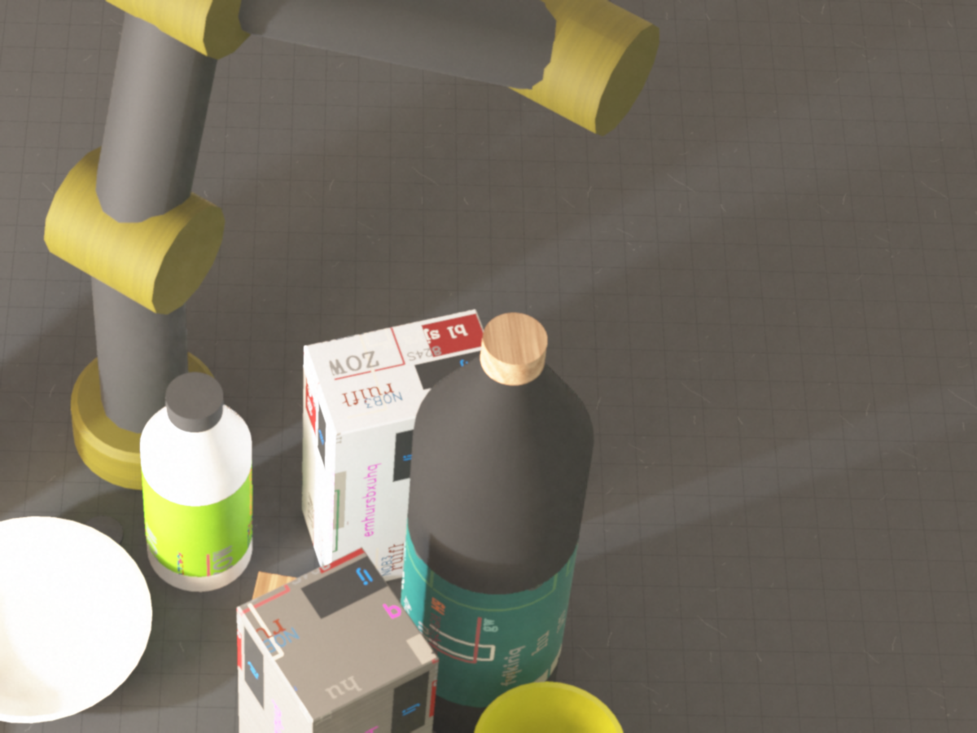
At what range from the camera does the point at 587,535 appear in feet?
5.421

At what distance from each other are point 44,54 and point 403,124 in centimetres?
23.3

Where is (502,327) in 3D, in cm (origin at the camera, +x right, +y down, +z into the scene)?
(0.7, -1.8, 134.7)

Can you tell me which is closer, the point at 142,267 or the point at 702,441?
the point at 142,267

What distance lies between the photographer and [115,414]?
1627mm

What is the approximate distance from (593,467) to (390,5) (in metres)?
0.356

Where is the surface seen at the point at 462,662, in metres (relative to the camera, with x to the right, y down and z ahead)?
(-0.014, 0.153, 1.503)

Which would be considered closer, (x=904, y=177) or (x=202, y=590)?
(x=202, y=590)

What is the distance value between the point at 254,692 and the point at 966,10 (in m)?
0.756

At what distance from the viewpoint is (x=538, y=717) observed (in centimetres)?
151.3

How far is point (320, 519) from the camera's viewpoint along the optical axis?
1595 millimetres

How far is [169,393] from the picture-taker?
1512 millimetres

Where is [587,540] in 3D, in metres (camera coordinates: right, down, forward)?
(0.056, 0.099, 1.651)

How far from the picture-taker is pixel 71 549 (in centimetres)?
160.5

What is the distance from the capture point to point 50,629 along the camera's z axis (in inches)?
62.63

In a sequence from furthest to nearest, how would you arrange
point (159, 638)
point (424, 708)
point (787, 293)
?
point (787, 293) > point (159, 638) > point (424, 708)

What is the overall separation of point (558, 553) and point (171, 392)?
8.98 inches

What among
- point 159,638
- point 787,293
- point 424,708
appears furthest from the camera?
point 787,293

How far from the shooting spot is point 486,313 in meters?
1.740

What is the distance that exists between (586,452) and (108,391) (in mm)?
338

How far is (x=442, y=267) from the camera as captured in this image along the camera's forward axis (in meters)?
1.758

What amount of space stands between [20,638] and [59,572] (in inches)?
1.72
